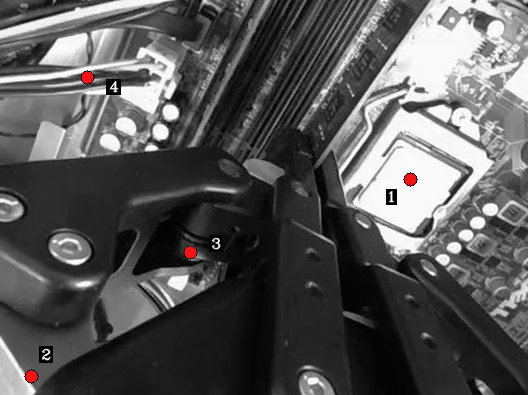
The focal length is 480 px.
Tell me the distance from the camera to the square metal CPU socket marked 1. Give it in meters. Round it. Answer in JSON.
{"answer_m": 0.19}

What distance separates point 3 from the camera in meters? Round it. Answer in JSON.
{"answer_m": 0.11}

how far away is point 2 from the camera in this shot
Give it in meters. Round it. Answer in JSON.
{"answer_m": 0.07}

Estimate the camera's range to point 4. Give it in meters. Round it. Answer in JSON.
{"answer_m": 0.13}

